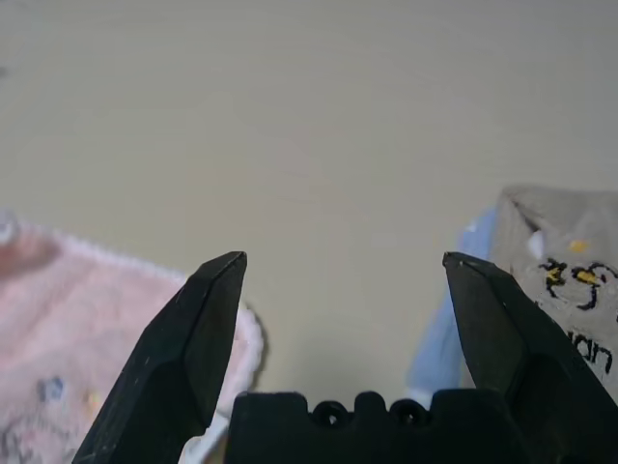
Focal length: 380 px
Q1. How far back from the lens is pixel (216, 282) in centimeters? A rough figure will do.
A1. About 10cm.

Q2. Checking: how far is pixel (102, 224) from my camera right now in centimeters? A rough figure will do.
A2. About 27cm.

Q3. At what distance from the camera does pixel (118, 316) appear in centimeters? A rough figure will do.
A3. About 22cm.

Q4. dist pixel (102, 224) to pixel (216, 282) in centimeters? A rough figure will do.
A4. About 21cm.

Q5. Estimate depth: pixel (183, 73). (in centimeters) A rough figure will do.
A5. About 43cm.

